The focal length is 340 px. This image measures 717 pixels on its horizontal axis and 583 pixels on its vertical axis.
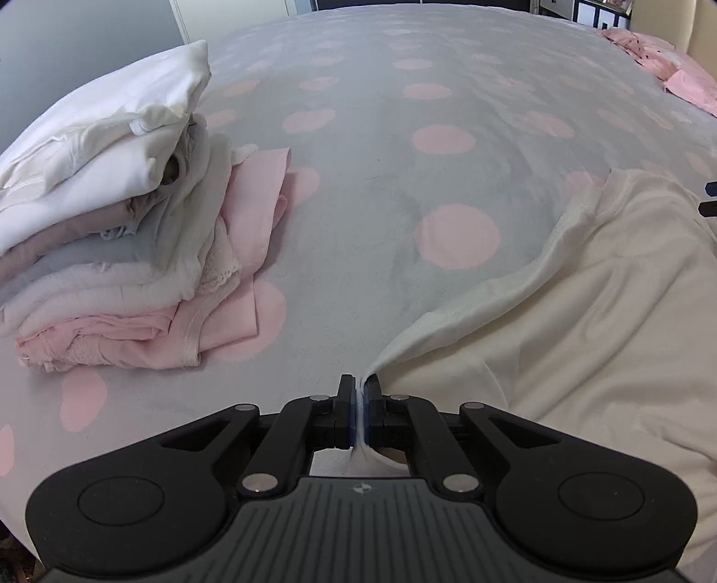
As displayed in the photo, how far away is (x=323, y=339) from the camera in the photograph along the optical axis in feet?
0.772

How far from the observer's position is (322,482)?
59 mm

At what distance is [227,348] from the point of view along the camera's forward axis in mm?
239

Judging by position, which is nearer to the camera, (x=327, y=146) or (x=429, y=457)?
(x=429, y=457)

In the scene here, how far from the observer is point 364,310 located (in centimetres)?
24.4

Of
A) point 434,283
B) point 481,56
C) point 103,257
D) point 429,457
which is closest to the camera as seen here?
point 429,457

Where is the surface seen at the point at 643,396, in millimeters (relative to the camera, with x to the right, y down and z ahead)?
(193, 69, 165)

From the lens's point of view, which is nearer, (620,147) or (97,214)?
(97,214)

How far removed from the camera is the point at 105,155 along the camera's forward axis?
0.135 meters

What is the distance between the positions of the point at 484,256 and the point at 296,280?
0.490 feet

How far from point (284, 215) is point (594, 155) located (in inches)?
14.94

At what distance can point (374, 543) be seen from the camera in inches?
1.77

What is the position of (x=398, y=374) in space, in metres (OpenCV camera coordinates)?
(0.019, 0.039, 0.159)

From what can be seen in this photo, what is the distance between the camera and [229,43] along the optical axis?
897 millimetres

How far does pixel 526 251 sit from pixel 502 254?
0.074 feet

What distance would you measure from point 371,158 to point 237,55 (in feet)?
2.435

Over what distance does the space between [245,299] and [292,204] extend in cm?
11.0

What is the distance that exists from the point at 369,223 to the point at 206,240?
0.447 ft

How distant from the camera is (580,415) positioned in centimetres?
17.0

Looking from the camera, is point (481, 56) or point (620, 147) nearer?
point (620, 147)

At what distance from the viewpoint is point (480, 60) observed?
0.535 metres

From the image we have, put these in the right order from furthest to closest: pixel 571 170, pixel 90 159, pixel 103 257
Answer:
pixel 571 170
pixel 103 257
pixel 90 159

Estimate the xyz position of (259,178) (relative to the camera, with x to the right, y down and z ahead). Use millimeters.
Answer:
(-91, -105, 298)
